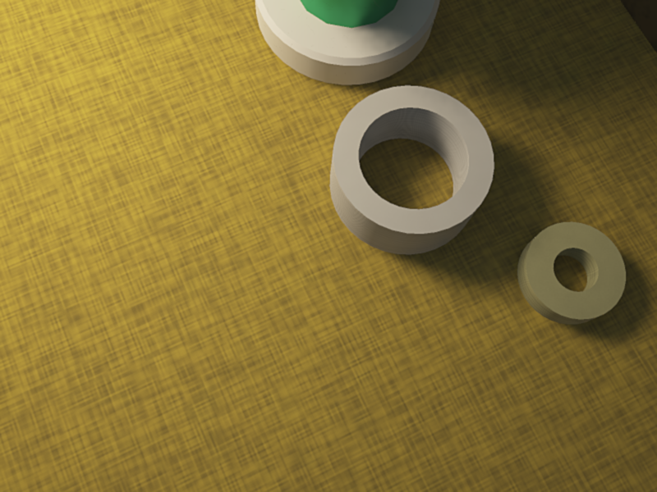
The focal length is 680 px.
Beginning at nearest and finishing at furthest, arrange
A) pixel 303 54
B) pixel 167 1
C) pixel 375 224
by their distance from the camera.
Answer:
pixel 375 224
pixel 303 54
pixel 167 1

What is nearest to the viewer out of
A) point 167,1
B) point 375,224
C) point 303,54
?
point 375,224

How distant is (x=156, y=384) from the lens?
1.494 feet

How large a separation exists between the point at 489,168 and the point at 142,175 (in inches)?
9.84

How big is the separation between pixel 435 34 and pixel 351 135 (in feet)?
0.479

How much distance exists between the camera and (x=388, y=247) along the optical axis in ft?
1.576

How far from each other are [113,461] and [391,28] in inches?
14.26

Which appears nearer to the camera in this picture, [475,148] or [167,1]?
[475,148]

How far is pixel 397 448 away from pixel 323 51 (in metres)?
0.287

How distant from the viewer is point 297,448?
44.7 cm

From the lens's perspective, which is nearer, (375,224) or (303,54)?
(375,224)

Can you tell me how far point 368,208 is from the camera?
1.472 ft

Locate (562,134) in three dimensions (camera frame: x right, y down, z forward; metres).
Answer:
(0.182, -0.086, 0.526)

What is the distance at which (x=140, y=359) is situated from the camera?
46.0 centimetres

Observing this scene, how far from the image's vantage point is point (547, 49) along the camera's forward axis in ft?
1.799

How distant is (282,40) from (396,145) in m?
0.115

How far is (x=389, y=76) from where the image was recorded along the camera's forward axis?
0.534 meters

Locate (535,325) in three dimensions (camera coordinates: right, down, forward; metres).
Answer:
(0.146, 0.056, 0.480)

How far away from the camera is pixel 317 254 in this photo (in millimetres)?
488

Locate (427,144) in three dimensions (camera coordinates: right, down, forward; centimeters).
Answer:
(7.6, -7.7, 51.7)

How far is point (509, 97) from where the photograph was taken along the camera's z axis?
0.533 meters

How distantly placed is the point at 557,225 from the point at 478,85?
13.2 cm

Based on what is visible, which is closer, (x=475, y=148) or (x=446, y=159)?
(x=475, y=148)
